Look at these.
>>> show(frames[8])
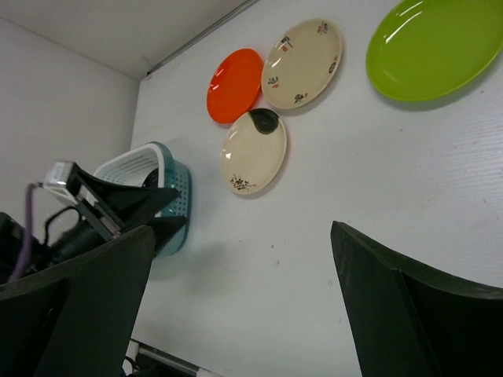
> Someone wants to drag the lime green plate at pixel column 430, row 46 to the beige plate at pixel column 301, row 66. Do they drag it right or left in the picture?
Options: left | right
left
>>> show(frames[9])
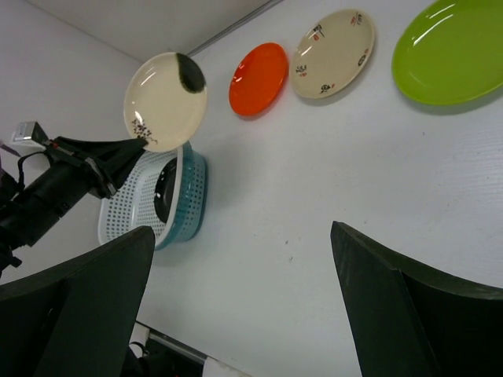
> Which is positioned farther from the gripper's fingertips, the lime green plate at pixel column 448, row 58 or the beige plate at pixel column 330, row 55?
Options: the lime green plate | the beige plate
the beige plate
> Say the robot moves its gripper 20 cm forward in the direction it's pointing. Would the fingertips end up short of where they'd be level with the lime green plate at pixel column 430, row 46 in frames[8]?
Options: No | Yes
Yes
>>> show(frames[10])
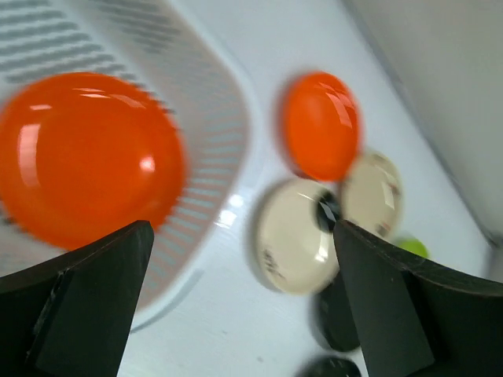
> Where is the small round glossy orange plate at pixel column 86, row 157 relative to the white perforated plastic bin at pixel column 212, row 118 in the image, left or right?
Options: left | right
left
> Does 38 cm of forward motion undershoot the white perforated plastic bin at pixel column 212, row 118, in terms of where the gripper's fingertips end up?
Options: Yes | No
No
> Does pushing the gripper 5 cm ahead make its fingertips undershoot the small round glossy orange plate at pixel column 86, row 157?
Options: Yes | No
Yes
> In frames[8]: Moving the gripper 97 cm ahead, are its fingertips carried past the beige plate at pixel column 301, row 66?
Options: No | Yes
Yes
